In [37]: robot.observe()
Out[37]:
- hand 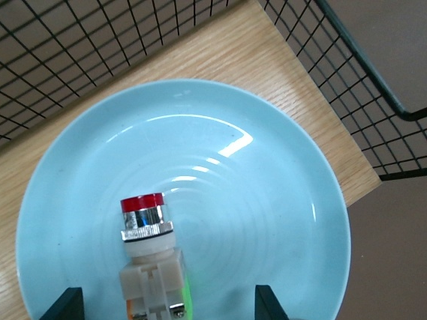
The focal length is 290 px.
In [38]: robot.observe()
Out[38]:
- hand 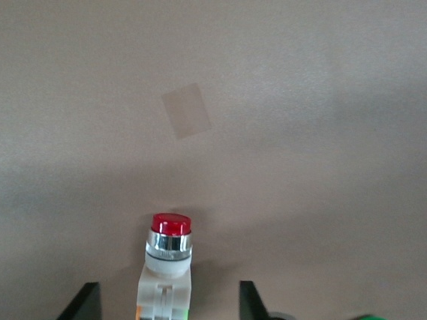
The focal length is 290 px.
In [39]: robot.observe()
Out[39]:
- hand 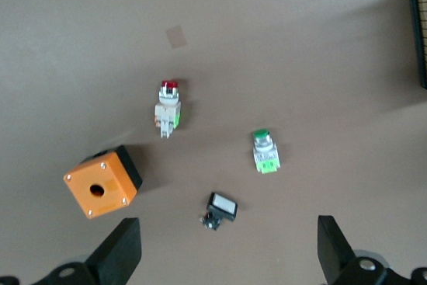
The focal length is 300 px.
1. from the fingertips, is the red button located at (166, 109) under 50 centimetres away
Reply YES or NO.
YES
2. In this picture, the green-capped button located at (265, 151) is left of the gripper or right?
Right
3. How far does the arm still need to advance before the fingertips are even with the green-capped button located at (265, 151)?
About 30.1 centimetres
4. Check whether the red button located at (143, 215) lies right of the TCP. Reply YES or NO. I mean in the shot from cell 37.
NO
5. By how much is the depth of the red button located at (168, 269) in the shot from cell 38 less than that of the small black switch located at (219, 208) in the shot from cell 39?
32.2 centimetres
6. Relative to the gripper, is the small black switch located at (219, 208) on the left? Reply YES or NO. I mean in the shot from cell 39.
YES
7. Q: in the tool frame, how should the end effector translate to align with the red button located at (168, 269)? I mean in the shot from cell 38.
0.2 centimetres to the left, then 1.3 centimetres up
